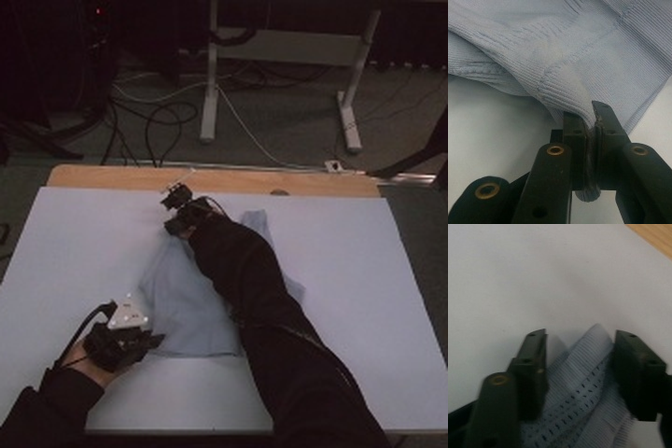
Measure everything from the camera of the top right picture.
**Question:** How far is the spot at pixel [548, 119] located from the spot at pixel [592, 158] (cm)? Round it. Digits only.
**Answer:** 6

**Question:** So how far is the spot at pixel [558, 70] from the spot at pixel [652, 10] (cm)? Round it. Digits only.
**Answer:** 11

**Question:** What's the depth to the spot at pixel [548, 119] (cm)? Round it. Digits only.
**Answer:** 14

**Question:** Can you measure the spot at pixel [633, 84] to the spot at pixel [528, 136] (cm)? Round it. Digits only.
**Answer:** 8

